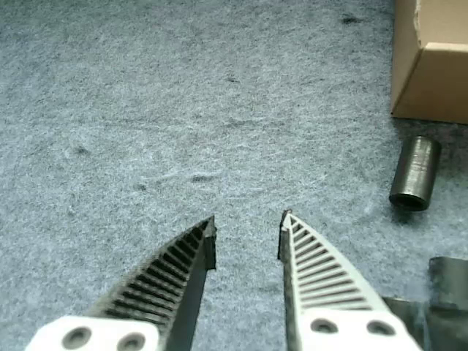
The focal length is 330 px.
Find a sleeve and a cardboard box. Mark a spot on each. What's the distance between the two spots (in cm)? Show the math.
Sleeve: at (415, 174), depth ≈ 15.8 cm
Cardboard box: at (431, 66), depth ≈ 14.7 cm
Offset across the image ≈ 4.8 cm
Depth offset = 15.8 - 14.7 = 1.1 cm
Distance = sqrt(offset across the image^2 + depth offset^2) = sqrt(4.8^2 + 1.1^2) = 4.9 cm
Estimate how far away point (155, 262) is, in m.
0.10
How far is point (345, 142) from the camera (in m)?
0.19
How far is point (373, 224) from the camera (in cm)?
16.6
